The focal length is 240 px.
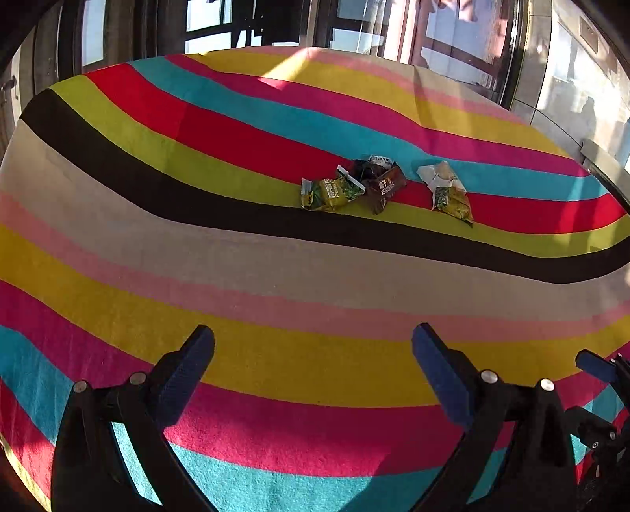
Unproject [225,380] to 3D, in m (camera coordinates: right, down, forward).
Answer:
(-0.051, 0.070, 0.121)

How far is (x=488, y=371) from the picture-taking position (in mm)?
65

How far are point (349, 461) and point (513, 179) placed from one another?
17.47 inches

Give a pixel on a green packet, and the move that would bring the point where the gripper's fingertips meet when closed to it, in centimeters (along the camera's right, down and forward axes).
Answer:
(329, 193), offset (1.5, -9.7, 9.6)

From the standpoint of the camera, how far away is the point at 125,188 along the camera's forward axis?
173mm

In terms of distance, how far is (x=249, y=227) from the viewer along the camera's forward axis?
8.27 inches

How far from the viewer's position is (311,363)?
135mm

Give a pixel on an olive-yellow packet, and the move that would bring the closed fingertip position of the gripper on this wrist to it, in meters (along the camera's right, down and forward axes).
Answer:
(453, 203), offset (0.170, -0.103, 0.125)

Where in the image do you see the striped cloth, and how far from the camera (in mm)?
(276, 276), 177 mm

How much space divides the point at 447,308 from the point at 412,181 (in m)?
0.206

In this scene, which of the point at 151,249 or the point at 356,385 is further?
the point at 151,249

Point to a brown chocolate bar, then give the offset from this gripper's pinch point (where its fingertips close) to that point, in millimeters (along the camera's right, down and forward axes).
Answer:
[382,184], offset (73, -114, 112)

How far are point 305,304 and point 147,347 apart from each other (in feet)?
0.374

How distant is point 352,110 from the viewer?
298mm

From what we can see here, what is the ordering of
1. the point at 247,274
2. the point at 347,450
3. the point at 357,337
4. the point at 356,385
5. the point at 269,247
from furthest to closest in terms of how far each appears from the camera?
the point at 269,247 > the point at 247,274 > the point at 357,337 > the point at 356,385 > the point at 347,450

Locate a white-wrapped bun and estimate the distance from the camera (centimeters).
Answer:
(435, 173), 29.0 centimeters

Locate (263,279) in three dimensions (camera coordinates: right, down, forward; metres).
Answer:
(-0.037, 0.014, 0.174)

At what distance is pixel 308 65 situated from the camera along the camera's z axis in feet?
0.905

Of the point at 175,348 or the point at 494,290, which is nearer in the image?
the point at 175,348

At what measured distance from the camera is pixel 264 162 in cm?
26.0

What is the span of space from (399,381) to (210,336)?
0.364 feet

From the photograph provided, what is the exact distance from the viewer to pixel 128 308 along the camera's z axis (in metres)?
0.139
